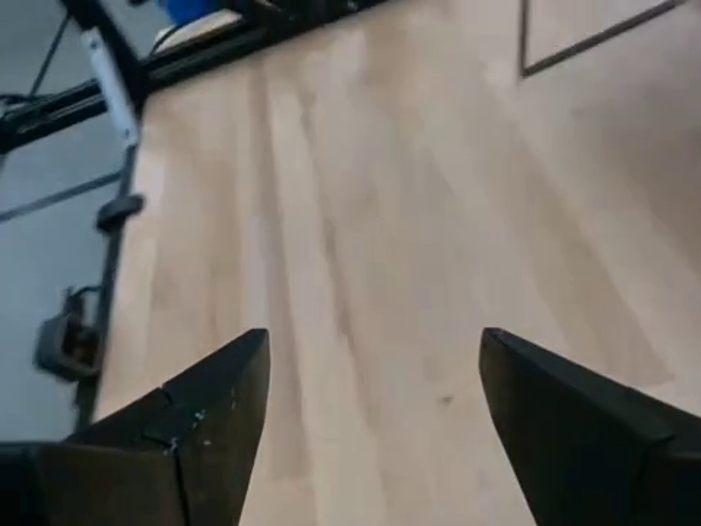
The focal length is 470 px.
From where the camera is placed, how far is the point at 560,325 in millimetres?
331

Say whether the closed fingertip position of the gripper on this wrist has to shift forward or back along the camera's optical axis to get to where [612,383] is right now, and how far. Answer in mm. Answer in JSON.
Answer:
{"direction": "back", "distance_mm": 33}

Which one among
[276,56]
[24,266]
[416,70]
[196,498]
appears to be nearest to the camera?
[196,498]

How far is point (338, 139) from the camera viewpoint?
504mm

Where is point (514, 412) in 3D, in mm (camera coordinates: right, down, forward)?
(31, 29, 91)

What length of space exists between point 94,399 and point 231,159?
0.945 feet

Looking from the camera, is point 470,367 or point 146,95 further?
point 146,95

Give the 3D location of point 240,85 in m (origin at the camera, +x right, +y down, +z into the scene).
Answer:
(-0.147, -0.236, 0.620)

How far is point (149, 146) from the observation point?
599 mm

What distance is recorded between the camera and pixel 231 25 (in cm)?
67.3

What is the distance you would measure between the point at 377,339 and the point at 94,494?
326 millimetres

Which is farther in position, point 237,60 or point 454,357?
point 237,60

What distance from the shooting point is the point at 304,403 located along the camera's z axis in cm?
34.7

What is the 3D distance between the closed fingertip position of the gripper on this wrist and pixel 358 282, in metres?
0.285

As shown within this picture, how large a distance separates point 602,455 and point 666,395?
277 millimetres

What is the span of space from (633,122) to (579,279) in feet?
0.546

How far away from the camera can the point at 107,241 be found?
0.516 m

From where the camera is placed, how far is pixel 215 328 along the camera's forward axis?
1.336 feet

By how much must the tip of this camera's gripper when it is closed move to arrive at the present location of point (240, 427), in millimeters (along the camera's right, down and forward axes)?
(-24, 10, -28)

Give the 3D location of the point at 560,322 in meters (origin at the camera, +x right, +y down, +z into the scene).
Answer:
(0.144, 0.041, 0.333)

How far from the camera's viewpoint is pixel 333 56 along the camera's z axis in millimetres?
597

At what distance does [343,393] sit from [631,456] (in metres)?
0.294

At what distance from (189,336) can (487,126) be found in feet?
1.108

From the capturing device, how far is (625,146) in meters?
0.400

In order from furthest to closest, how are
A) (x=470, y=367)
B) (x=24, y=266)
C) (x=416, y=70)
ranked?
(x=24, y=266)
(x=416, y=70)
(x=470, y=367)

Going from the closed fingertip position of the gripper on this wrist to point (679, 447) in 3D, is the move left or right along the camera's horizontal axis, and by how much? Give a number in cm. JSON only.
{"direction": "right", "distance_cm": 3.5}
